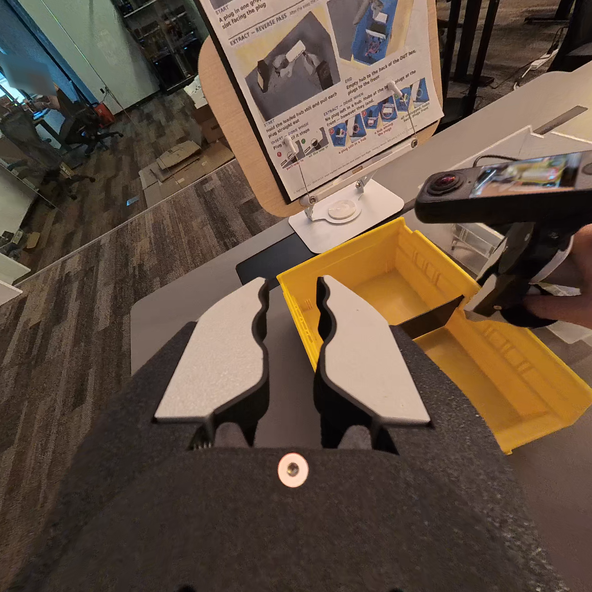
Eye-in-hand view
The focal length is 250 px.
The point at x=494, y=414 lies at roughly 1.0 ft from the camera.
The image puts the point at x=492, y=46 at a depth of 7.4 ft.
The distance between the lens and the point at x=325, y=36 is 1.1 ft.
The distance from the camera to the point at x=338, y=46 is 1.1 ft.
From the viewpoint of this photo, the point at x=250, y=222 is 6.2 ft away.
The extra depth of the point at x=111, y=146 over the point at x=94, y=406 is 9.7 ft.
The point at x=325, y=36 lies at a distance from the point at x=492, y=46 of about 10.6 ft.
